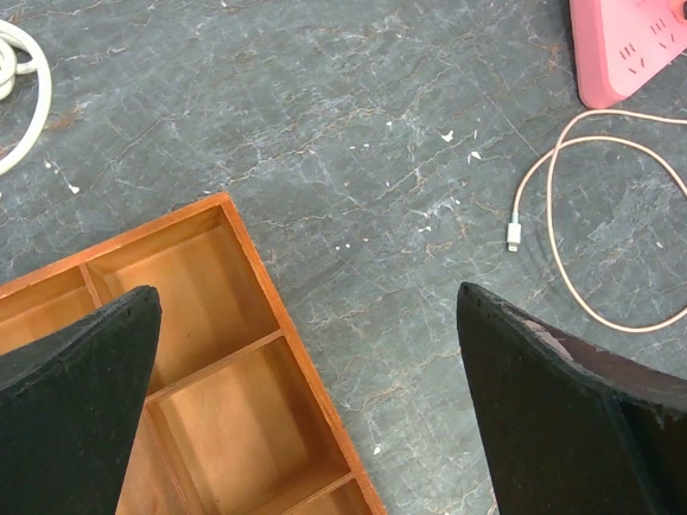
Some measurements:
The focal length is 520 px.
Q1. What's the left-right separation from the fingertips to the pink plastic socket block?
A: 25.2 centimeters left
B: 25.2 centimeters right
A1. B

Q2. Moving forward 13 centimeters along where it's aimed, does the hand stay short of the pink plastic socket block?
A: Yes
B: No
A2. A

